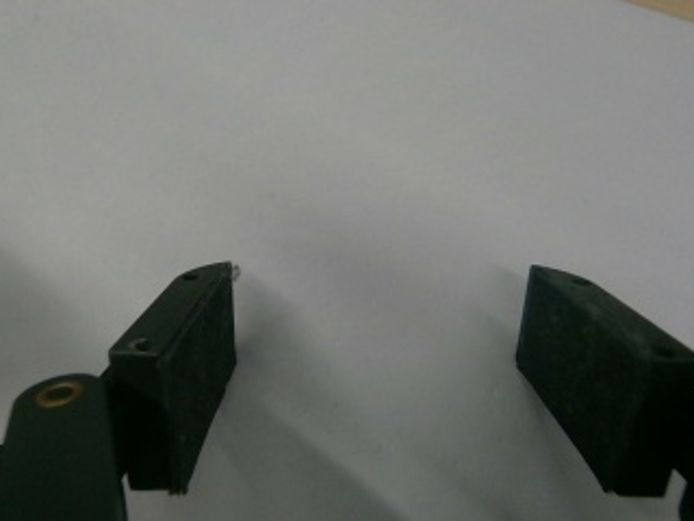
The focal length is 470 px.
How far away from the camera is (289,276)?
0.116 metres

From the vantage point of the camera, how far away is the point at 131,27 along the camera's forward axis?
167 mm

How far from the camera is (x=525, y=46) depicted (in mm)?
166

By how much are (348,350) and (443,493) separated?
0.113ft

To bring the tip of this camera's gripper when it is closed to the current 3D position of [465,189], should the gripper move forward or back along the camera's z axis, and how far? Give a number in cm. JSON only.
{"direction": "forward", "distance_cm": 1.9}

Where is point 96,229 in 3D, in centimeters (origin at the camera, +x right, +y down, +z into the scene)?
(-6.6, -0.8, 12.1)

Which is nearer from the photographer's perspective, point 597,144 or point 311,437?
point 311,437

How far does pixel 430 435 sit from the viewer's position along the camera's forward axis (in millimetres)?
97

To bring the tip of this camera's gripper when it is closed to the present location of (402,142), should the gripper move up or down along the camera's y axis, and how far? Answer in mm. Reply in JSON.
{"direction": "up", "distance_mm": 42}

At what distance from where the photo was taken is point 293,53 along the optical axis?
0.527ft

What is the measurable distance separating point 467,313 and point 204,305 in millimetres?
64

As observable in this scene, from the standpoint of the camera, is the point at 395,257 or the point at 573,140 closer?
the point at 395,257

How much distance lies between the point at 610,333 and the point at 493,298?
47mm

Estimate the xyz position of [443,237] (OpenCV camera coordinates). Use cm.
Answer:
(2.5, -0.6, 12.3)

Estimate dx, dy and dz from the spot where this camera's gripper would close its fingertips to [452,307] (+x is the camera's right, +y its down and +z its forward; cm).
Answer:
(2.0, 0.5, 0.0)

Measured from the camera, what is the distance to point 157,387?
0.060 metres

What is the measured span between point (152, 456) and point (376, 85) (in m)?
0.128

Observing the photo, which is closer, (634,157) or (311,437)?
(311,437)

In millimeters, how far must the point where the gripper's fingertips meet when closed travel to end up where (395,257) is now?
12

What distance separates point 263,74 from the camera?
0.155 m

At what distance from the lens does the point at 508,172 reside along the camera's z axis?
13.5 cm

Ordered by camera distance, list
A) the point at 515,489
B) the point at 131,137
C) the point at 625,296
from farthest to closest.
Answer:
the point at 131,137 → the point at 625,296 → the point at 515,489

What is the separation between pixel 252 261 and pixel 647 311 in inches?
3.77

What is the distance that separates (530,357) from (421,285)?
0.031 metres

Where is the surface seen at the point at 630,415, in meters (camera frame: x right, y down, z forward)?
(0.037, 0.021, 0.063)

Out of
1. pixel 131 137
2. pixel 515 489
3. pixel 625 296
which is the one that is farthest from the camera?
pixel 131 137

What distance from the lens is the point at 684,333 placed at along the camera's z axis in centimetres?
11.1
